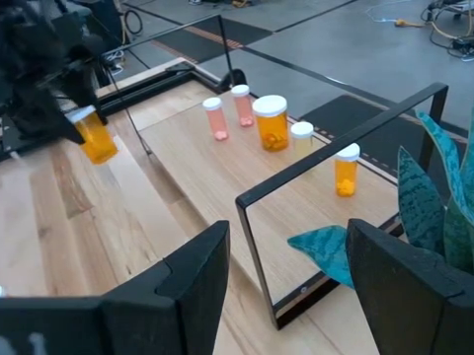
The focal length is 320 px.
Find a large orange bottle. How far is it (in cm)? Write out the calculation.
Position in the image: (271, 122)
Opposite edges: (268, 95), (272, 151)
Span in the image = sqrt((272 - 268)^2 + (151 - 95)^2) = 56 px
Actual span ≈ 7.6 cm
Depth = focal length * actual span / span in the image = 320 * 7.6 / 56 = 43.4 cm
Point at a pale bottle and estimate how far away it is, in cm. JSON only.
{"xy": [302, 135], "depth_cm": 38.1}
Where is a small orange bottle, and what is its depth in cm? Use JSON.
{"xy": [345, 169], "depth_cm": 34.9}
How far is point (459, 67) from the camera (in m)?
2.38
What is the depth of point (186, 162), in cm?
46.4
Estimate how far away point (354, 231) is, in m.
0.10
